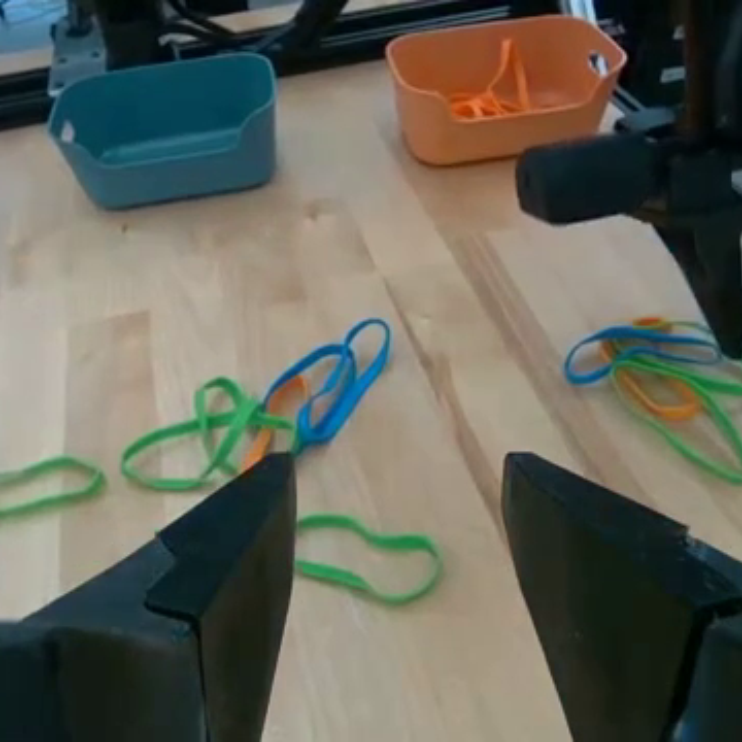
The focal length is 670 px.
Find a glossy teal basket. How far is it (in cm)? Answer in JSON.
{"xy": [159, 126], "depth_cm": 51.5}
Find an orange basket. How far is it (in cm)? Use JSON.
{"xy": [508, 81], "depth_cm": 51.7}
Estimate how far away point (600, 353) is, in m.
0.34
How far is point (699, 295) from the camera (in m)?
0.28
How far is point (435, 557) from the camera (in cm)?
27.7
